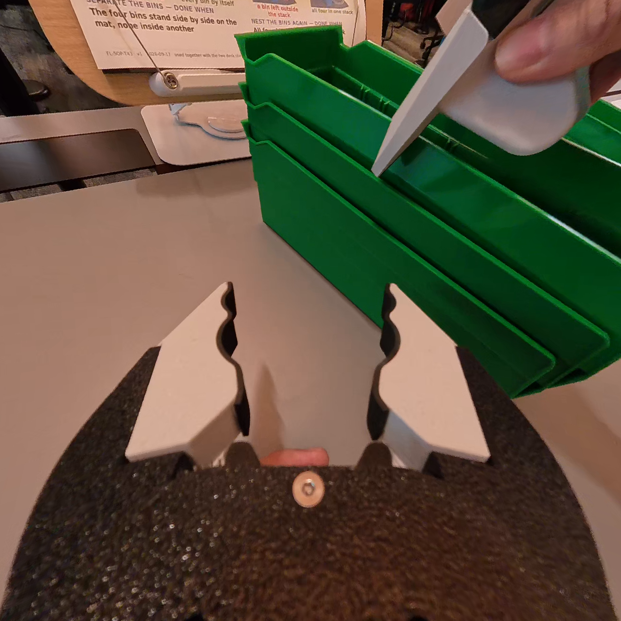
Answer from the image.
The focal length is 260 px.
What's the front-to-back distance from point (434, 380) to point (511, 183), relative to the camera?
[A] 350 millimetres [B] 157 millimetres [C] 235 millimetres [D] 105 millimetres

[D] 105 millimetres

What's the range from the camera to point (408, 10)?
[A] 9714 millimetres [B] 6081 millimetres [C] 3807 millimetres

[C] 3807 millimetres

Point (317, 104) is how far from the camera?
[A] 34 millimetres [B] 15 millimetres [C] 162 millimetres [D] 74 millimetres

[C] 162 millimetres

